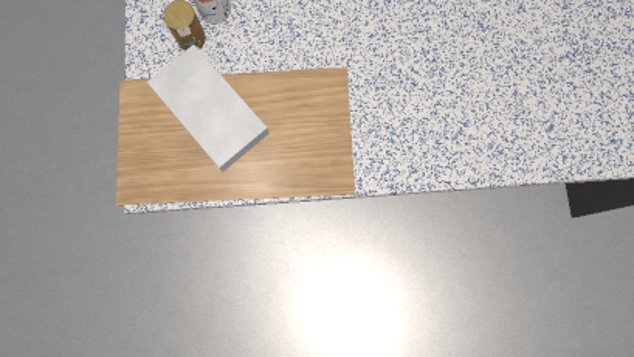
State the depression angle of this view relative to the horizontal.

80°

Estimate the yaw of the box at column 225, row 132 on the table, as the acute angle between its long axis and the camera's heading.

42°

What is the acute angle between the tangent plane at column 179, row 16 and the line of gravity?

89°

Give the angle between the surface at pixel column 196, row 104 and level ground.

0°

